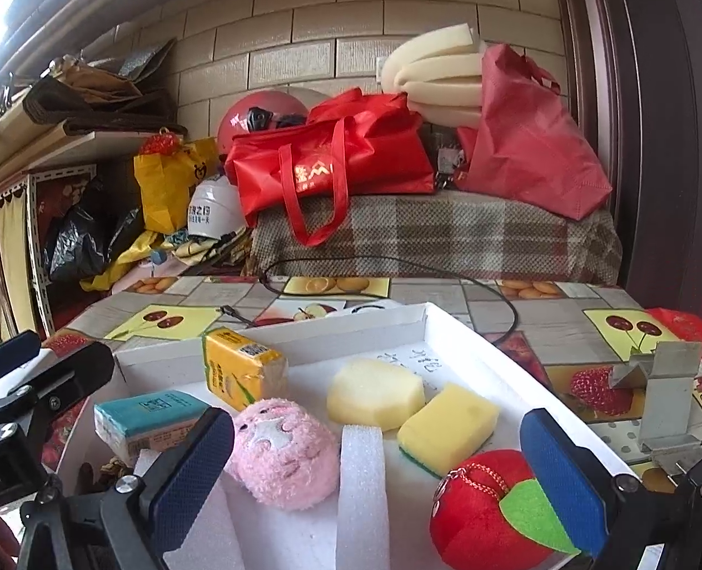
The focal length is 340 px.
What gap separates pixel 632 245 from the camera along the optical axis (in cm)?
49.9

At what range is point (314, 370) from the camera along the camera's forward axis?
11.39 inches

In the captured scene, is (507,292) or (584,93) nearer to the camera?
(507,292)

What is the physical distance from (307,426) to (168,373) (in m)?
0.163

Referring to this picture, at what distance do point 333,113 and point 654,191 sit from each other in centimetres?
65.3

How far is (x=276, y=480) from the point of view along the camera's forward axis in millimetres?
141

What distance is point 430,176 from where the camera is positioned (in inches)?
24.67

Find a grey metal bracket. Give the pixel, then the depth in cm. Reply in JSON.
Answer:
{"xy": [665, 401], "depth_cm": 16.6}

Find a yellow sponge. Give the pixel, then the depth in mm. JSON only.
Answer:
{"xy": [448, 426], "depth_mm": 181}

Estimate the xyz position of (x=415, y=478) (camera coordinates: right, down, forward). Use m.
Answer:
(0.037, 0.113, 0.177)

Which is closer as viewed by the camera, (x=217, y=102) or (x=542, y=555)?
(x=542, y=555)

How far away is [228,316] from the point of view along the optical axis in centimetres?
42.9

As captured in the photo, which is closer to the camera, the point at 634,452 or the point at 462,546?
the point at 462,546

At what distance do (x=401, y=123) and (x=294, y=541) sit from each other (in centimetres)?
64.1

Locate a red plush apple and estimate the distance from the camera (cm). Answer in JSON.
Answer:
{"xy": [484, 518], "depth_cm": 10.7}

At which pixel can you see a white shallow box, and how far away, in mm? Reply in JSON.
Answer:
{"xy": [453, 324], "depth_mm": 281}

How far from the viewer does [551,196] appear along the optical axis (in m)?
0.499

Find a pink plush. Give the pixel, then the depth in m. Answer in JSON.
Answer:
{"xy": [283, 454], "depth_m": 0.151}

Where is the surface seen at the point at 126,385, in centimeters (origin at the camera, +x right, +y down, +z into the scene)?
(-20.2, 8.4, 24.9)

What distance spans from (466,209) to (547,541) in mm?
557

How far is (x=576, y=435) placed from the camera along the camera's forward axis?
0.153 m

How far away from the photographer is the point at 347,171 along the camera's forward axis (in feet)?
1.877
